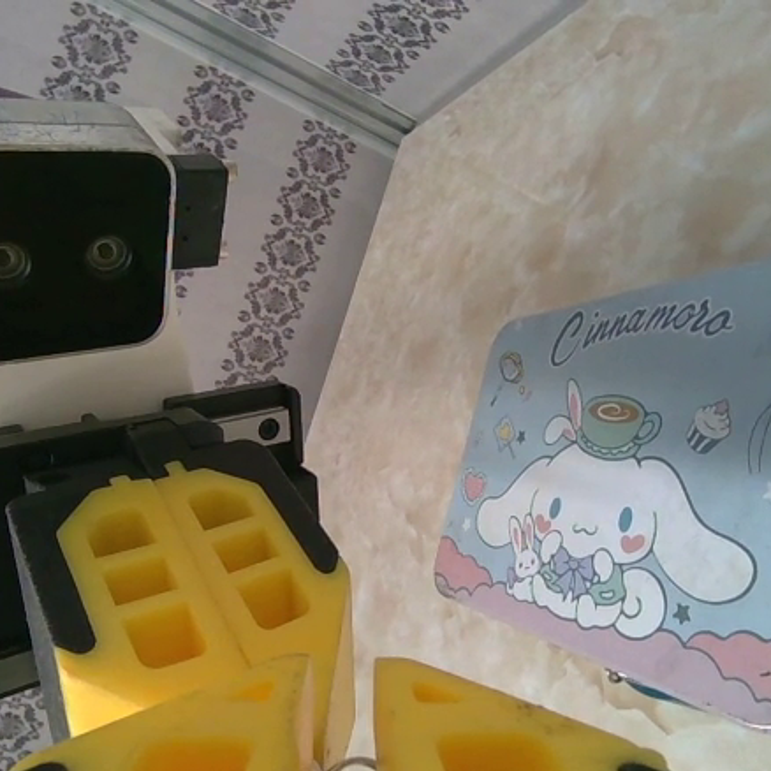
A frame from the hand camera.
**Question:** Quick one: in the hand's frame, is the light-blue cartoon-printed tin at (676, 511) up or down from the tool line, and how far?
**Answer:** 38 mm down.

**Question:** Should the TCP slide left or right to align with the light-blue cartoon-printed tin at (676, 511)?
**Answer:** Right.

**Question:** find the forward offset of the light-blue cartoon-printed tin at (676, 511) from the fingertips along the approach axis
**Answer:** About 105 mm.

